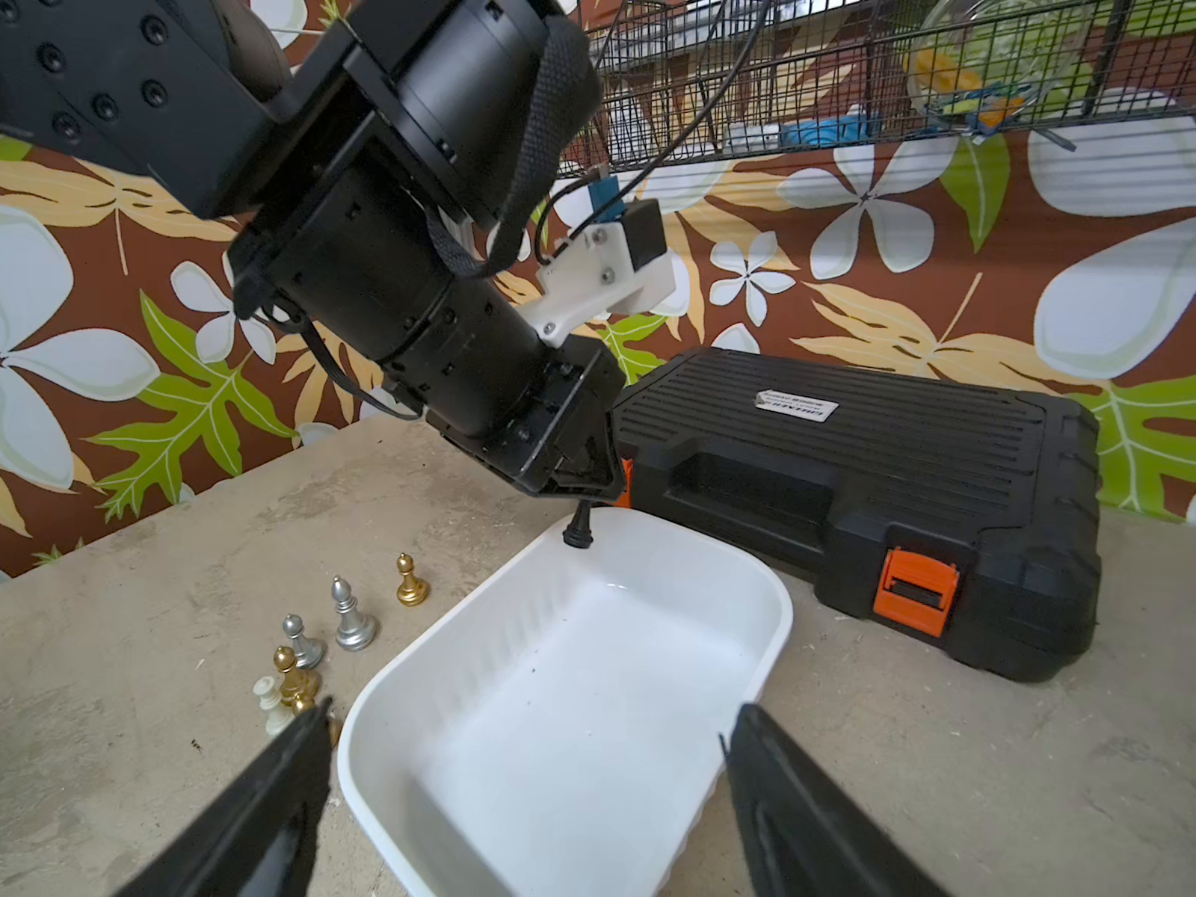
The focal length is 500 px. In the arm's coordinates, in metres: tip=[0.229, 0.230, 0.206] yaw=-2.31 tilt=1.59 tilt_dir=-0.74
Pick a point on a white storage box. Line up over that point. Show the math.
White storage box: pixel (574, 699)
Where the gripper would land: below the image
Gap right in the image ~ 0.008 m
Gap up in the image ~ 0.162 m
Image right, in the arm's axes = (cos(yaw), sin(yaw)) = (cos(-2.31), sin(-2.31)) = (-0.674, -0.739)
Image up, in the arm's axes = (-sin(yaw), cos(yaw)) = (0.739, -0.674)
Move = gap right * image right + gap up * image up = 0.008 * (-0.674, -0.739) + 0.162 * (0.739, -0.674) = (0.114, -0.115) m
Target = tip + move = (0.229, 0.230) + (0.114, -0.115) = (0.343, 0.115) m
Length of the move = sqrt(0.114**2 + (-0.115)**2) = 0.162 m
Already lined up (within 0.02 m)? 0.162 >= 0.02, so no
